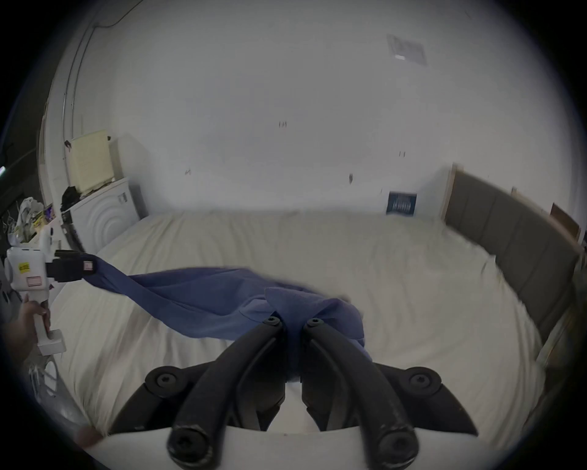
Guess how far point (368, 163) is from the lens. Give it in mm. Approximately 763 millimeters.
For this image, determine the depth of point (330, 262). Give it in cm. About 51.7 centimeters from the camera.
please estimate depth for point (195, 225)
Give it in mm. Approximately 789 millimeters.
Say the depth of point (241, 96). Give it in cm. Roughly 66.8 centimeters from the viewpoint.
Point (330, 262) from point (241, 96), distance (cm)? Roughly 87.7 centimeters in a straight line.
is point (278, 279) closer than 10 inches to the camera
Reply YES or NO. NO
